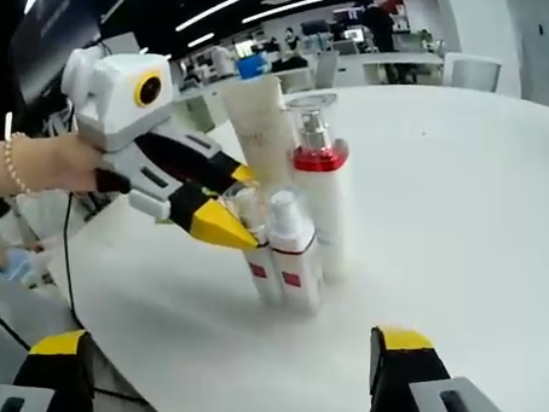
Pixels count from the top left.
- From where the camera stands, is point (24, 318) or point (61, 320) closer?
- Point (24, 318).
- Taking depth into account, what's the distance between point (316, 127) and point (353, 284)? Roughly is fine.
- 0.15 m.
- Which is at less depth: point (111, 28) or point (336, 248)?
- Point (336, 248).
